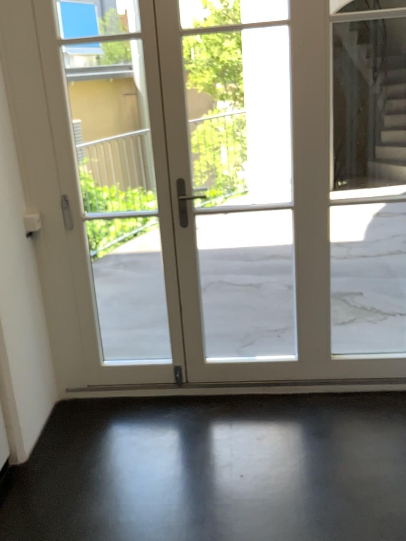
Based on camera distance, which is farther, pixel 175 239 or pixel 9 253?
pixel 175 239

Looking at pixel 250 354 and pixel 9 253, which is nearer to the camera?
pixel 9 253

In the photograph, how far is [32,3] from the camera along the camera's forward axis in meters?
2.61

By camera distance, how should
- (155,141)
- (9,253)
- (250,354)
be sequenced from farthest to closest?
(250,354), (155,141), (9,253)

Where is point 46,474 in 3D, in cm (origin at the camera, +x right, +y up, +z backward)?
(-66, -86, -258)

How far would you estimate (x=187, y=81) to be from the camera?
2.70 metres

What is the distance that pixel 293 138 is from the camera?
8.97ft

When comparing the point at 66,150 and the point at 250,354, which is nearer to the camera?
the point at 66,150

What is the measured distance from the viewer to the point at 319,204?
2827 mm

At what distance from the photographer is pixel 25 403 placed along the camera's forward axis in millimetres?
2719

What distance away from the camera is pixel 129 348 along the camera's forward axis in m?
3.16

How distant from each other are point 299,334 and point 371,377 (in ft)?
1.39

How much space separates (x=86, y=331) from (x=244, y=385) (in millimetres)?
841

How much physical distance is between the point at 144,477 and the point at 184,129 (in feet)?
4.94

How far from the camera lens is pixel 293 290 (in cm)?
296

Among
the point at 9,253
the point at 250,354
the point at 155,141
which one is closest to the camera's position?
the point at 9,253

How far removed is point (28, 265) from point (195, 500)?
1.32 metres

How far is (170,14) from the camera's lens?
8.59 feet

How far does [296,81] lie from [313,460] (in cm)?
160

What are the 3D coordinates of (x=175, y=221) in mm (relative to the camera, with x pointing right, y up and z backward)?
(-128, 229, -2895)

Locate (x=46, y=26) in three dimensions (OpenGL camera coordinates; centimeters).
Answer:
(-68, 106, -266)

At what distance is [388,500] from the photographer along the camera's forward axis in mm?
2320

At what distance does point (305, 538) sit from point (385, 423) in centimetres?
85
